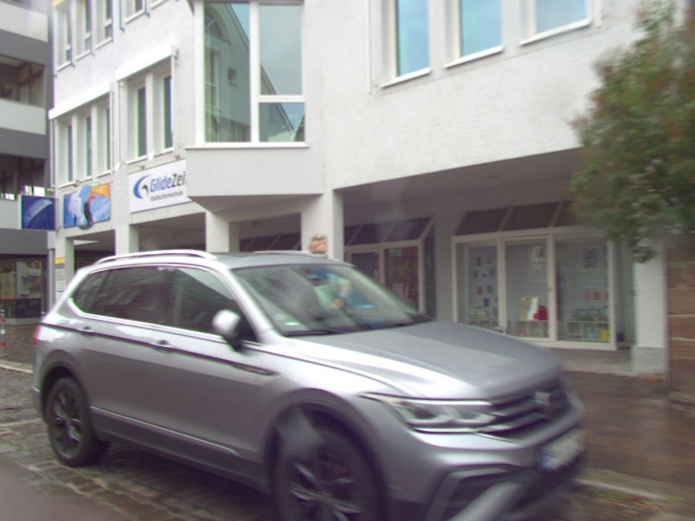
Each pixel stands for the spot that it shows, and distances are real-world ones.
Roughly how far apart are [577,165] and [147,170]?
1027 centimetres

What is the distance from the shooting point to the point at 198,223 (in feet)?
50.6

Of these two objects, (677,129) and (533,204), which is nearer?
(677,129)

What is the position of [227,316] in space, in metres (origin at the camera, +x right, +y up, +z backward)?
(-0.68, -0.31, -3.48)

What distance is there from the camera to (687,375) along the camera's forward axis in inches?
228

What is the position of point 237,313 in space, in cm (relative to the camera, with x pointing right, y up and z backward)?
(-64, -30, -364)

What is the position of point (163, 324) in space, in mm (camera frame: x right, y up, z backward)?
(-1234, -419, -4178)

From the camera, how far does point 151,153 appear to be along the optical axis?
1518 centimetres

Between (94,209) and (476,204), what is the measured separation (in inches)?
438

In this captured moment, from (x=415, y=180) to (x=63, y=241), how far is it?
1319cm

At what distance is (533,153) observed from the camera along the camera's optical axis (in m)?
8.43

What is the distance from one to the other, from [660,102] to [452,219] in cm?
710

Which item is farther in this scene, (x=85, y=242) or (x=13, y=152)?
(x=13, y=152)

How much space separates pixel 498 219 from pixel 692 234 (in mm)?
5989

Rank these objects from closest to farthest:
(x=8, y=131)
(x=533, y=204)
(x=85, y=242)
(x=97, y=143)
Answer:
(x=533, y=204) → (x=97, y=143) → (x=85, y=242) → (x=8, y=131)

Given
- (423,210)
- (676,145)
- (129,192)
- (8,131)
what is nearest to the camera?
(676,145)

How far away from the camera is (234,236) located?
43.0ft

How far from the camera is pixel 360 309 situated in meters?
4.41

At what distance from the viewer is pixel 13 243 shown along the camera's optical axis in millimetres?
22480

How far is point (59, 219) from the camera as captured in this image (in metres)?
19.2

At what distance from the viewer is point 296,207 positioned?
1161 centimetres

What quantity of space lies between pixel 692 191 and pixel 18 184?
25.9m

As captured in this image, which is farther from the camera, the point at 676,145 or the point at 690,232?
the point at 690,232
